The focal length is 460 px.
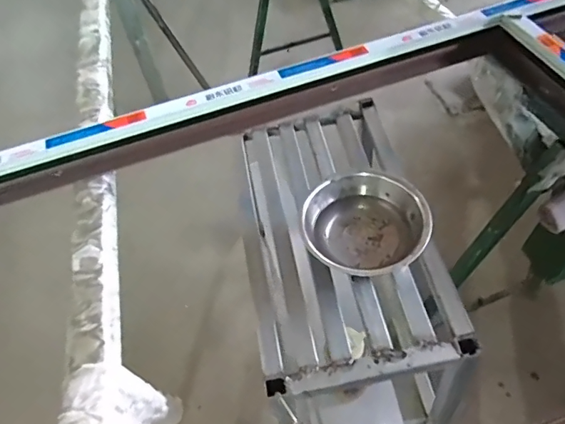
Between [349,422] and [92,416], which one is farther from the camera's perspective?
[349,422]

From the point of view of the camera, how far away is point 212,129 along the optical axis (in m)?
0.816

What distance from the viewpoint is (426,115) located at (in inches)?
68.35

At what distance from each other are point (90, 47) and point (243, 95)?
1.542ft

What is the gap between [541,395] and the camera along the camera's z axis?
129.0cm

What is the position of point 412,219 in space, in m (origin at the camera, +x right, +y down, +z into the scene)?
(0.210, 0.012, 0.743)

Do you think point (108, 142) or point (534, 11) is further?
point (534, 11)

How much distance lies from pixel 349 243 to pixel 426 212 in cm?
13.3

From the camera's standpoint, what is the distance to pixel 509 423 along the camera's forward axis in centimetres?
126.5

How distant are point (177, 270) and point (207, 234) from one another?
164 millimetres

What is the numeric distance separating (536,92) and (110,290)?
0.766m

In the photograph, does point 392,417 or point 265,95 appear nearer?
point 265,95

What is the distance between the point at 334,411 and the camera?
3.286 ft

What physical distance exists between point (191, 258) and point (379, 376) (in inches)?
43.05

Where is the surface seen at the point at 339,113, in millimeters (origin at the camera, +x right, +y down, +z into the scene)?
(121, -208, 973)

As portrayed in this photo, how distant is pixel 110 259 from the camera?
0.682 m

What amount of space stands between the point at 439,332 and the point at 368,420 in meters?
0.358

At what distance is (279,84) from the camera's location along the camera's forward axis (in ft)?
2.568

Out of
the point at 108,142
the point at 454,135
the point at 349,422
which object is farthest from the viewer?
the point at 454,135

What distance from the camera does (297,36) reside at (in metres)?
2.454

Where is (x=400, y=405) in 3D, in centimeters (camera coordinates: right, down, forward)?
(25.3, 41.5, 98.8)

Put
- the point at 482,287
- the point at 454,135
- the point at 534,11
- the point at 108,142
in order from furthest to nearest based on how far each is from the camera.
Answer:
the point at 454,135 → the point at 482,287 → the point at 534,11 → the point at 108,142

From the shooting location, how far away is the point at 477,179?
169.4 cm
